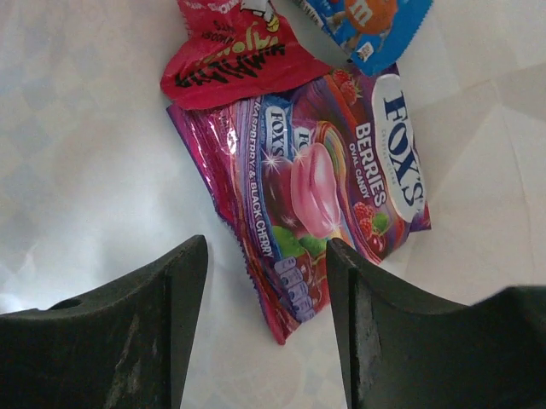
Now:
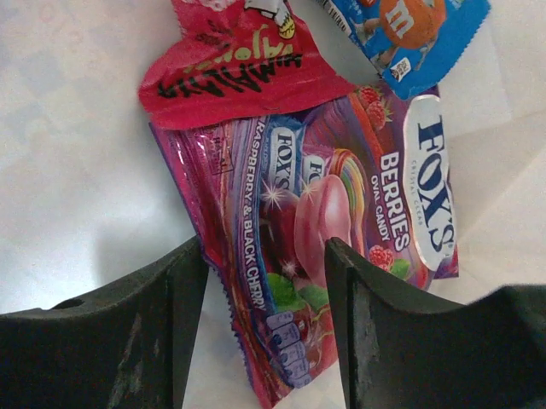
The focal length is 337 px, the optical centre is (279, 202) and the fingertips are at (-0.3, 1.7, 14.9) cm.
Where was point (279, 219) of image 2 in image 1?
[278, 180]
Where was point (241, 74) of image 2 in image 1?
[238, 64]
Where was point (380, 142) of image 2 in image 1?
[354, 115]
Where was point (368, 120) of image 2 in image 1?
[343, 97]
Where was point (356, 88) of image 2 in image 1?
[330, 70]
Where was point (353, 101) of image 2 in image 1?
[329, 82]
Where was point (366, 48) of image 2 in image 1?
[336, 36]
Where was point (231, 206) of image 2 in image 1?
[239, 171]
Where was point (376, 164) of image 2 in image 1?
[352, 133]
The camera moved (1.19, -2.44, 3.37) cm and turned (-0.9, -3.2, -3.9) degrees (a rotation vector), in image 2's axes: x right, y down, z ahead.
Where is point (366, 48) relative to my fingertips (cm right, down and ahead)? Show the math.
In image 1: (336, 36)
Lens distortion: small
Without the rotation = (336, 36) rotated by (0.9, 3.2, 3.9) degrees = (368, 32)
Disparity in y = 32 − 48 = -16 px
Pixels from centre = 32 − 202 = -170 px
Depth = (focal length × move down − pixels from centre × move ahead) / disparity = (337 × (-2.44) − (-170) × 3.37) / (-16) = (-822.28 − (-572.9)) / (-16) = -249.38 / (-16) = 15.6 cm
Right of the camera = (x − centre x) × depth / focal length = (366 − 279) × 15.6 / 337 = 4.0 cm
Down from the camera = (y − centre y) × depth / focal length = (48 − 202) × 15.6 / 337 = -7.1 cm
Offset = (right, down, depth) − fingertips = (4.0, -7.1, 15.6) − (-0.3, 1.7, 14.9) = (4.3, -8.8, 0.7) cm
Would the fingertips close on that exact spot? no
